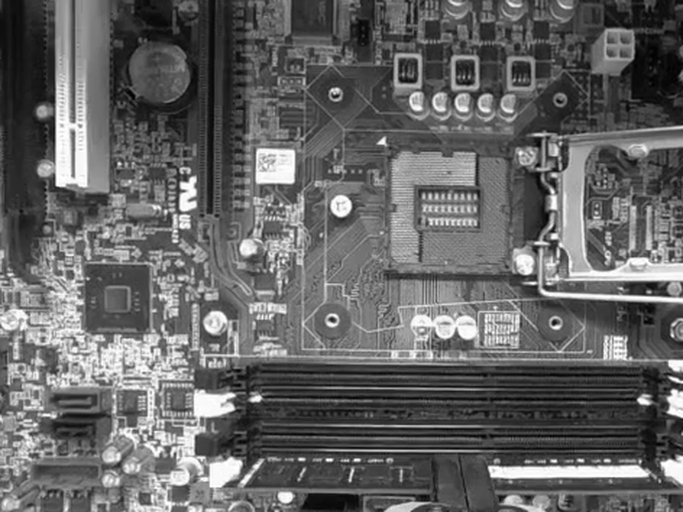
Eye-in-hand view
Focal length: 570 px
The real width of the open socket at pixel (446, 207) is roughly 40 mm.
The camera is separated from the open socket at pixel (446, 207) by 191 mm.
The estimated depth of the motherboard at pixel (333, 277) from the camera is 192 mm.
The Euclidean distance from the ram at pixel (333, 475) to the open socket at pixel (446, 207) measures 94 mm.
